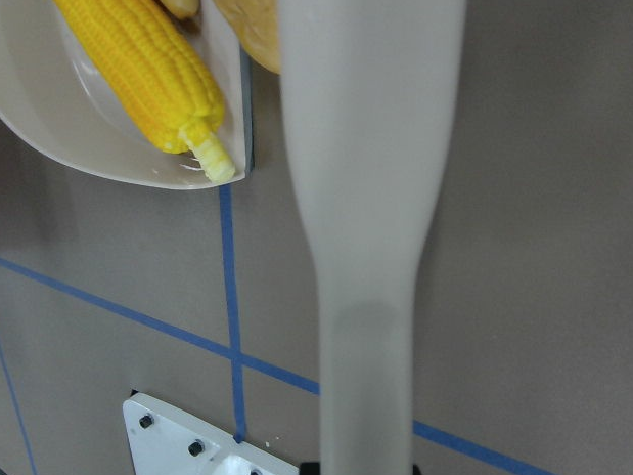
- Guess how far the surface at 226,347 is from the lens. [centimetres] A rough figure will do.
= 36
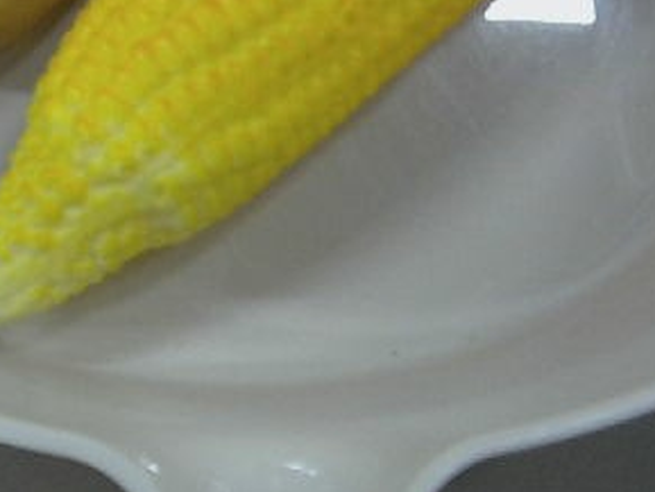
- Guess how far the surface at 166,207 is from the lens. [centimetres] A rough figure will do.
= 17
